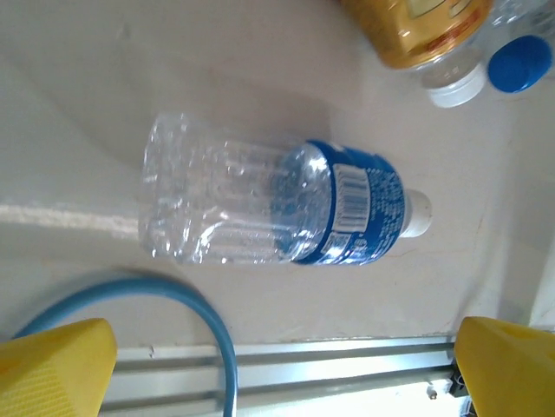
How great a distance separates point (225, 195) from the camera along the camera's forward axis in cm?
16.1

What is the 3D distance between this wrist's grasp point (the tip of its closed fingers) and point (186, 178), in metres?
0.096

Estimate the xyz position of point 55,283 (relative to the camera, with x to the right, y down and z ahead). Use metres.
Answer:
(-0.110, 0.037, 0.167)

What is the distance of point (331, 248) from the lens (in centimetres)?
15.4

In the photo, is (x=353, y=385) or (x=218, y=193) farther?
(x=353, y=385)

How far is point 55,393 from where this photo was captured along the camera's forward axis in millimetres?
72

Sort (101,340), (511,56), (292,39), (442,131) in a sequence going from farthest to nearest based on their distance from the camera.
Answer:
(442,131)
(511,56)
(292,39)
(101,340)

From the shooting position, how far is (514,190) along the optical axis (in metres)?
0.312

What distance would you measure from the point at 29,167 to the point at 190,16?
0.097 metres

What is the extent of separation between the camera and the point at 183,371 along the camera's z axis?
22.2 centimetres

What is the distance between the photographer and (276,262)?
8.72 inches

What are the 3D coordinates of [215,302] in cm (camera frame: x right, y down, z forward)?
(-3.9, 5.9, 21.2)

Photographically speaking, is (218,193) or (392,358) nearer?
(218,193)

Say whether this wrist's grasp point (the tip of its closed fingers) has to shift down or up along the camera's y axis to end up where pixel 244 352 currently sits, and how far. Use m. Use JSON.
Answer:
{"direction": "down", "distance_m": 0.066}

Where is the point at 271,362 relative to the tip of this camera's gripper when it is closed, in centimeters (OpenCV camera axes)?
(-0.6, 8.0, 16.0)

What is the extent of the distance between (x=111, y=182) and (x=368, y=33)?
146 mm

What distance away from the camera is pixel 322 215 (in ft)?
0.491

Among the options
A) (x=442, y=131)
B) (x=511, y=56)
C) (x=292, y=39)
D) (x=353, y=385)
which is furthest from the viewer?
(x=353, y=385)

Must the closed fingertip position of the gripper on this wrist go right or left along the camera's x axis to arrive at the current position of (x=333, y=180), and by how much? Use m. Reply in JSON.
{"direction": "right", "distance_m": 0.023}

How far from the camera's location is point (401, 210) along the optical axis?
6.57 inches

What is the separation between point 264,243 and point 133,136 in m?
0.079

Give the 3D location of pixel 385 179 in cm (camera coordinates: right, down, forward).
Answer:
(5.2, -1.4, 16.4)

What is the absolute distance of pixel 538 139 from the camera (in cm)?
30.2

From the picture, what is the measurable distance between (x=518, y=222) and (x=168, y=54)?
34.9 cm

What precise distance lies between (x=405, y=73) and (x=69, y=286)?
228 millimetres

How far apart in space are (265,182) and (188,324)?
102mm

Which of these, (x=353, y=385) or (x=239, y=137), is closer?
(x=239, y=137)
